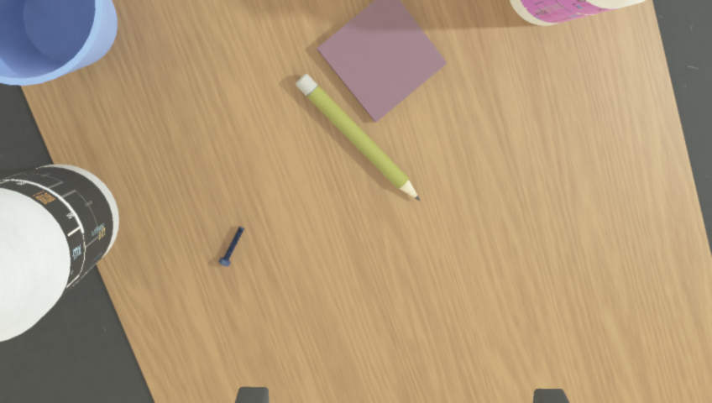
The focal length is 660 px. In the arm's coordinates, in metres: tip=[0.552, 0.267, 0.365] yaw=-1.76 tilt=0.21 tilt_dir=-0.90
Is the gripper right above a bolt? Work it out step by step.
Bolt: pixel (231, 248)
Where the gripper would land: (315, 207)
Gap right in the picture ≈ -0.052 m
Gap up in the picture ≈ -0.023 m
Picture right, in the arm's axes = (cos(yaw), sin(yaw)) = (cos(-1.76), sin(-1.76)) = (-0.188, -0.982)
Picture up, in the arm's axes = (-sin(yaw), cos(yaw)) = (0.982, -0.188)
Move = gap right * picture right + gap up * picture up = -0.052 * (-0.188, -0.982) + (-0.023) * (0.982, -0.188) = (-0.013, 0.055) m
Target = tip + move = (0.552, 0.267) + (-0.013, 0.055) = (0.539, 0.322) m
Distance to move = sqrt((-0.013)^2 + 0.055^2) = 0.057 m
Lined up (within 0.02 m)? 0.057 >= 0.02, so no
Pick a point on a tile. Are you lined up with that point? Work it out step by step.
Tile: pixel (381, 56)
Where the gripper would land: (315, 207)
Gap right in the picture ≈ 0.041 m
Gap up in the picture ≈ 0.091 m
Picture right, in the arm's axes = (cos(yaw), sin(yaw)) = (cos(-1.76), sin(-1.76)) = (-0.188, -0.982)
Picture up, in the arm's axes = (-sin(yaw), cos(yaw)) = (0.982, -0.188)
Move = gap right * picture right + gap up * picture up = 0.041 * (-0.188, -0.982) + 0.091 * (0.982, -0.188) = (0.082, -0.057) m
Target = tip + move = (0.552, 0.267) + (0.082, -0.057) = (0.634, 0.210) m
Distance to move = sqrt(0.082^2 + (-0.057)^2) = 0.100 m
Lined up (within 0.02 m)? 0.100 >= 0.02, so no
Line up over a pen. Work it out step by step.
Pen: pixel (355, 134)
Where the gripper would land: (315, 207)
Gap right in the picture ≈ 0.024 m
Gap up in the picture ≈ 0.045 m
Picture right, in the arm's axes = (cos(yaw), sin(yaw)) = (cos(-1.76), sin(-1.76)) = (-0.188, -0.982)
Picture up, in the arm's axes = (-sin(yaw), cos(yaw)) = (0.982, -0.188)
Move = gap right * picture right + gap up * picture up = 0.024 * (-0.188, -0.982) + 0.045 * (0.982, -0.188) = (0.040, -0.032) m
Target = tip + move = (0.552, 0.267) + (0.040, -0.032) = (0.592, 0.235) m
Distance to move = sqrt(0.040^2 + (-0.032)^2) = 0.051 m
Lined up before moving (within 0.02 m)? 0.051 >= 0.02, so no
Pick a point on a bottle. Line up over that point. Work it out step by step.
Bottle: pixel (49, 238)
Where the gripper would land: (315, 207)
Gap right in the picture ≈ -0.121 m
Gap up in the picture ≈ 0.008 m (as if seen from straight overhead; perspective puts the point's pixel below the landing spot)
Picture right, in the arm's axes = (cos(yaw), sin(yaw)) = (cos(-1.76), sin(-1.76)) = (-0.188, -0.982)
Picture up, in the arm's axes = (-sin(yaw), cos(yaw)) = (0.982, -0.188)
Move = gap right * picture right + gap up * picture up = -0.121 * (-0.188, -0.982) + 0.008 * (0.982, -0.188) = (0.031, 0.117) m
Target = tip + move = (0.552, 0.267) + (0.031, 0.117) = (0.583, 0.384) m
Distance to move = sqrt(0.031^2 + 0.117^2) = 0.121 m
Lined up before moving (within 0.02 m)? 0.121 >= 0.02, so no
